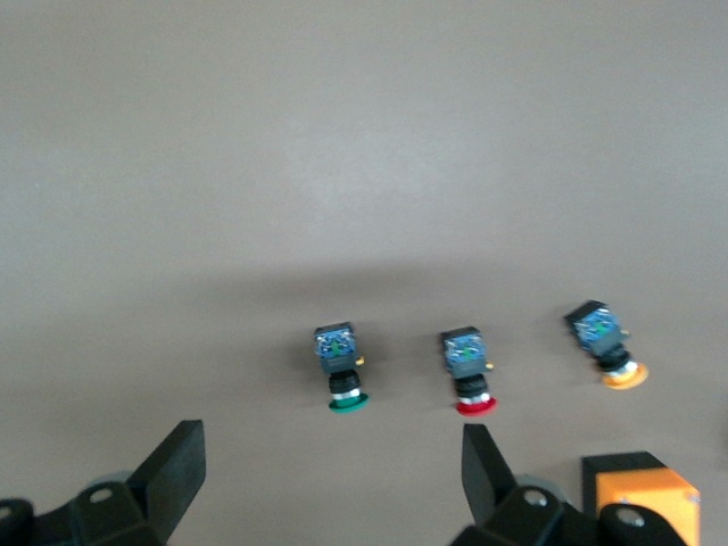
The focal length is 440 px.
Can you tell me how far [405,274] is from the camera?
0.41 m

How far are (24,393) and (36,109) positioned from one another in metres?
0.27

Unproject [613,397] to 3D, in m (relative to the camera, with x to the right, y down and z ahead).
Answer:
(0.247, 0.123, 0.438)

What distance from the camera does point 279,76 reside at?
1.275 feet

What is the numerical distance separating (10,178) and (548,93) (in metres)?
0.49

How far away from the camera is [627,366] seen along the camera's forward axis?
0.41m

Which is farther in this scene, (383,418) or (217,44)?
(383,418)

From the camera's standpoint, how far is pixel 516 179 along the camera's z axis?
0.41 metres

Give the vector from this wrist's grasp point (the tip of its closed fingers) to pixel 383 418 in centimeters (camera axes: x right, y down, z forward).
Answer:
(2.8, 8.2, 27.1)

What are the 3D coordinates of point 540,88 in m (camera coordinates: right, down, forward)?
(0.157, -0.169, 0.395)

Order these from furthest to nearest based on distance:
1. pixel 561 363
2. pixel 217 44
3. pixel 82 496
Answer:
pixel 561 363
pixel 217 44
pixel 82 496

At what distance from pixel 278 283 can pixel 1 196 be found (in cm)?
26.2

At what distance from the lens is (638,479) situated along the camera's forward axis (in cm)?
40.9

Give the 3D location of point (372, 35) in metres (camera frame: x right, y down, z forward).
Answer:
(0.005, -0.211, 0.386)

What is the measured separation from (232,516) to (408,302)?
28.4 centimetres

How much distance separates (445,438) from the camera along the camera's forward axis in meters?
0.44

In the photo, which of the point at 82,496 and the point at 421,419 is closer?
the point at 82,496

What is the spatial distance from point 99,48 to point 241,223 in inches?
7.62

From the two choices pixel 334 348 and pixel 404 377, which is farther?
pixel 404 377

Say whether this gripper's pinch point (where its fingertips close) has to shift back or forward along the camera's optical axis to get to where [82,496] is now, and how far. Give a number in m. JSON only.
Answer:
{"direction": "back", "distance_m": 0.058}

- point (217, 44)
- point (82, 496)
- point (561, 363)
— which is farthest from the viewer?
point (561, 363)

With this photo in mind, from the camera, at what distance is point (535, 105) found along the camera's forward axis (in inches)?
15.64

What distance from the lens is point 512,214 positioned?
0.41m

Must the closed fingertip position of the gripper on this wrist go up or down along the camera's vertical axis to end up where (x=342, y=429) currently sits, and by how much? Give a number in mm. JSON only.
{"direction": "down", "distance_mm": 93}

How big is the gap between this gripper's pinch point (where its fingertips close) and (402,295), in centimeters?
26.1

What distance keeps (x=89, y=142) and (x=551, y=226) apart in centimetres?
43.0

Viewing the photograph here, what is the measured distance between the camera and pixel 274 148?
397 mm
